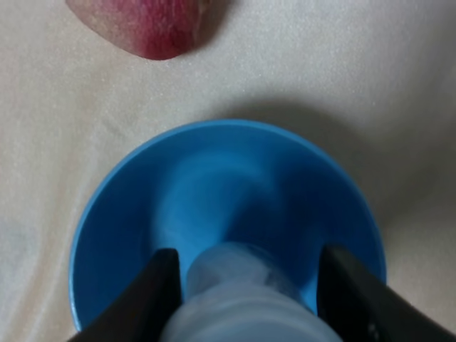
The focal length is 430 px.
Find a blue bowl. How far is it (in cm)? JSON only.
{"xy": [114, 214], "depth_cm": 16.8}
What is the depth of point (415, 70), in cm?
20.3
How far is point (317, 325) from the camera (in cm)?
8.3
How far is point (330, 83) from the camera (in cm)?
20.4
